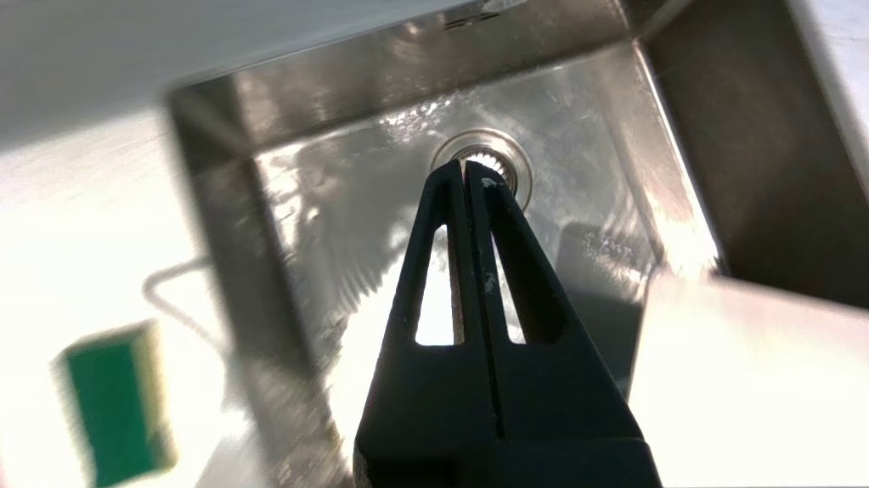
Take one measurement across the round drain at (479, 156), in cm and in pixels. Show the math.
Actual size ≈ 10.9 cm
Edge pixels: (446, 142), (531, 179)
Apparent size = sqrt((531 - 446)^2 + (179 - 142)^2) = 93 px
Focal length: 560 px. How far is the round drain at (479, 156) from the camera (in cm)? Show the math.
Depth = focal length * actual size / apparent size = 560 * 10.9 / 93 = 65.6 cm
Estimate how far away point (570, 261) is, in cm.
63.7
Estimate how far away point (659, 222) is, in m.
0.65
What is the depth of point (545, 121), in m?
0.66
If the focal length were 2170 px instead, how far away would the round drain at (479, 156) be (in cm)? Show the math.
Depth = focal length * actual size / apparent size = 2170 * 10.9 / 93 = 254.3 cm
